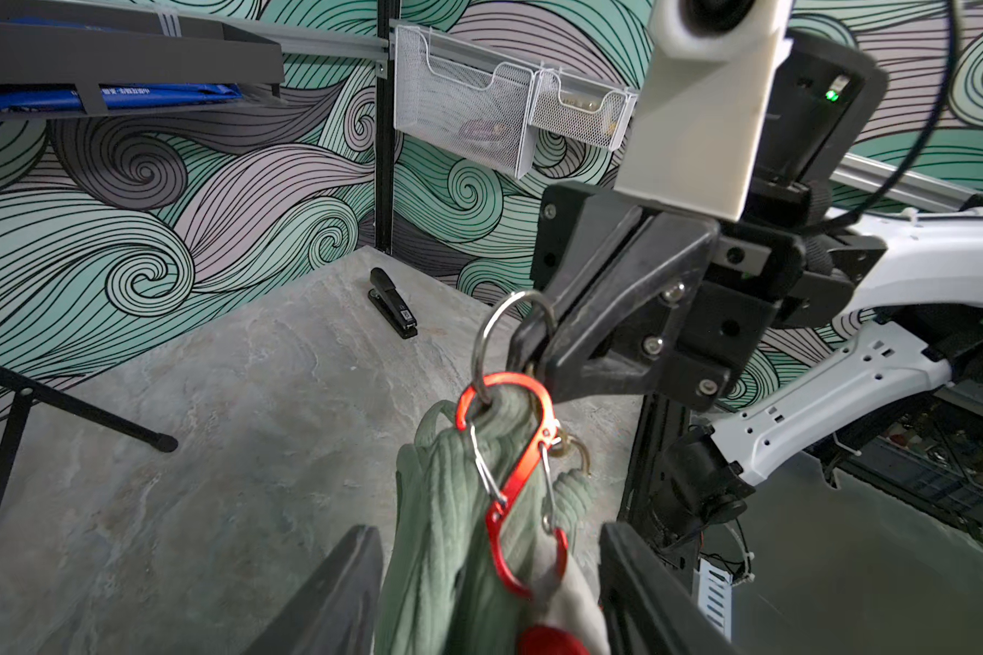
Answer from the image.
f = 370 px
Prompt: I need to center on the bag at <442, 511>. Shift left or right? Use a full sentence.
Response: To reach the bag at <442, 511>, the hand has to go left.

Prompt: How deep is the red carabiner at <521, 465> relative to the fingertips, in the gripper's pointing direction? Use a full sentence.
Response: In the pointing direction, the distance still to close between the jaws and the red carabiner at <521, 465> is 14 millimeters.

